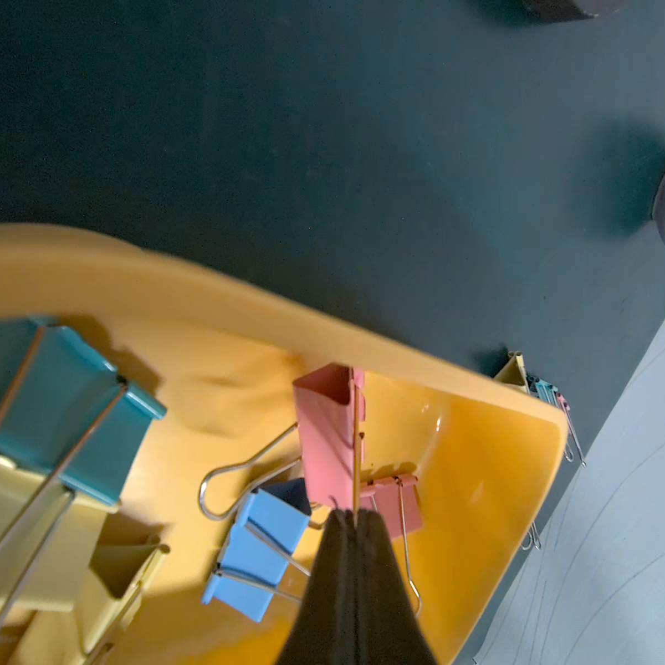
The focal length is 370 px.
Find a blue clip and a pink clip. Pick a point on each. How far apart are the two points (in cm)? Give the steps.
Blue clip: pixel (271, 520), depth: about 14.1 cm
Pink clip: pixel (379, 495), depth: about 19.2 cm
Difference in the image plane: about 4.6 cm
Depth difference = 19.2 - 14.1 = 5.1 cm
Total distance = sqrt(difference in the image plane^2 + depth difference^2) = sqrt(4.6^2 + 5.1^2) = 6.9 cm
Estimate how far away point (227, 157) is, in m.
0.099
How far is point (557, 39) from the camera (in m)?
0.163
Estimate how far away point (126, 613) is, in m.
0.117
